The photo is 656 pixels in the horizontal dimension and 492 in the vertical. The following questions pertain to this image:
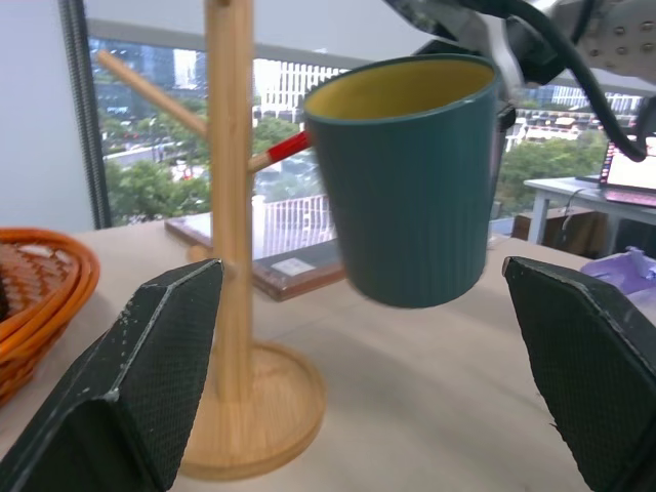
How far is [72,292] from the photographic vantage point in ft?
0.883

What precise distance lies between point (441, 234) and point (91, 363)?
15.1 centimetres

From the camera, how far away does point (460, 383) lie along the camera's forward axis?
12.41 inches

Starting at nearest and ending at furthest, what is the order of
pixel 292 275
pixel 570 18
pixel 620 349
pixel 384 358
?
pixel 620 349, pixel 570 18, pixel 384 358, pixel 292 275

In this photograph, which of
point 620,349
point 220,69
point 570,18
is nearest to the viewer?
point 620,349

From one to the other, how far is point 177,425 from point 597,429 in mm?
72

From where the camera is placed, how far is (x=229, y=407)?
25.5 cm

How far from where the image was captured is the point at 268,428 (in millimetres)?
245

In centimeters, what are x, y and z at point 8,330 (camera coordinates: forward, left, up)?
(21.9, 17.6, -4.6)

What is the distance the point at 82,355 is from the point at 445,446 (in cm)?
24.7

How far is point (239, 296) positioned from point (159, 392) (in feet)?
0.549

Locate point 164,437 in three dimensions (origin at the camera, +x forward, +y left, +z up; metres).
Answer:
(0.067, 0.027, -0.032)

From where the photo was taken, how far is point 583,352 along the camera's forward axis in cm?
7.0

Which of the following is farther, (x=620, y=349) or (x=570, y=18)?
(x=570, y=18)

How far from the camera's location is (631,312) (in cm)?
6.7

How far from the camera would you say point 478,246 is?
20.2cm

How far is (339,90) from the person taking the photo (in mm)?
194

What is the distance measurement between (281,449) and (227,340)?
0.231 feet

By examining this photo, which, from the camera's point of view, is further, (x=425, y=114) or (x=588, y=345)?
(x=425, y=114)

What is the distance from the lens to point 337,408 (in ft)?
0.929

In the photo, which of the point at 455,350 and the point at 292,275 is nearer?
the point at 455,350

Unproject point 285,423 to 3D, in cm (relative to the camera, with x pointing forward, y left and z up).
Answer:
(25.1, 2.7, -11.0)

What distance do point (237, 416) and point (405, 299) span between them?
13.1cm
